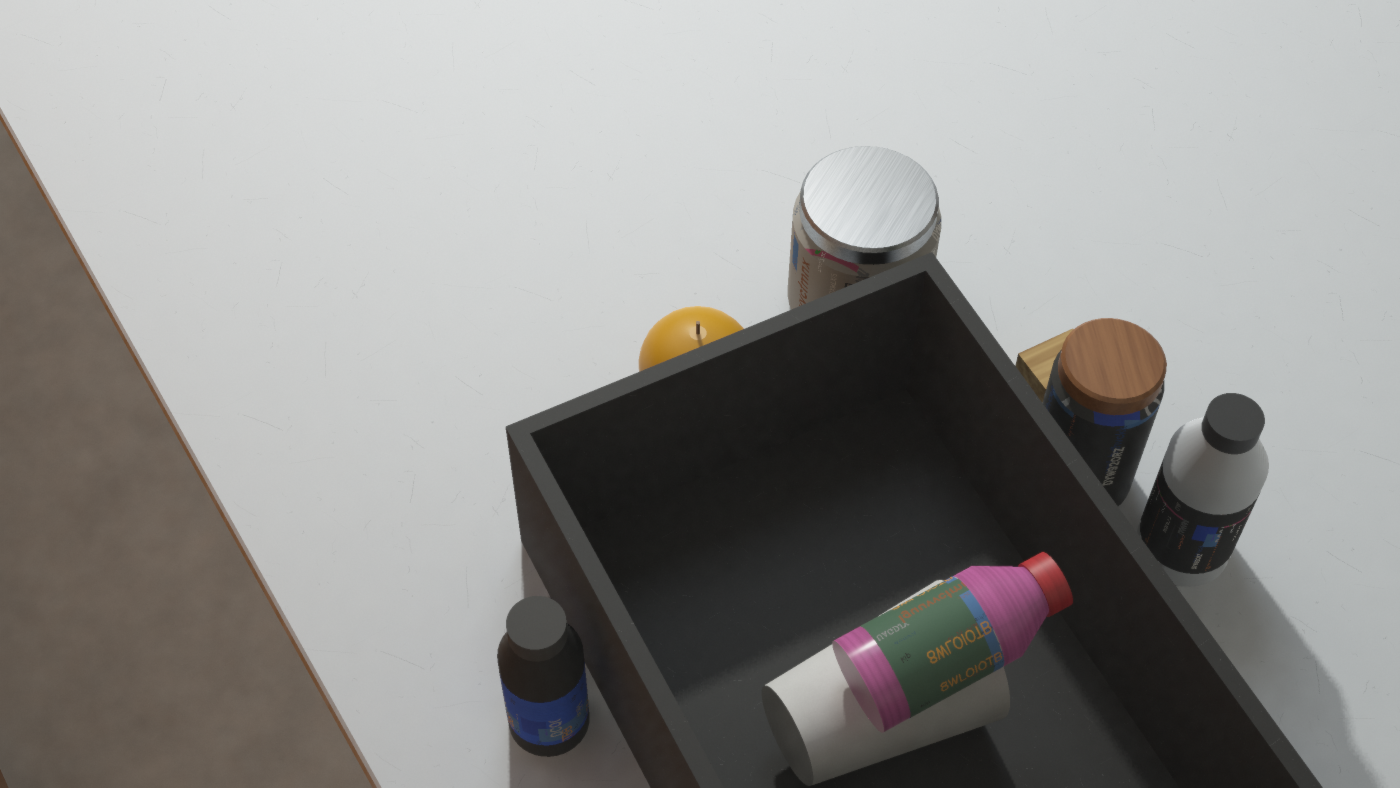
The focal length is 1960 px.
**Question:** depth of the bottle seen at 948,637
Answer in a sentence.
**Answer:** I'd estimate 95.3 cm.

**Question:** How much distance separates the camera from the jar seen at 1108,397? Tell me briefly.
**Answer:** 104.0 cm.

**Question:** Given the point at 338,759 and the point at 1277,355, return the one farther from the camera. Answer in a sentence.
**Answer:** My answer is the point at 338,759.

**Question:** Could you estimate how far the point at 1057,429 is from the camera? Tell me briefly.
**Answer:** 103.1 cm from the camera.

**Question:** So how far is the jar seen at 1108,397 from the point at 161,199? Tell me briefly.
**Answer:** Roughly 62.3 cm in a straight line.

**Question:** What's the depth of the point at 1235,433 in this frame? Answer in a sentence.
**Answer:** It's about 101.4 cm away.

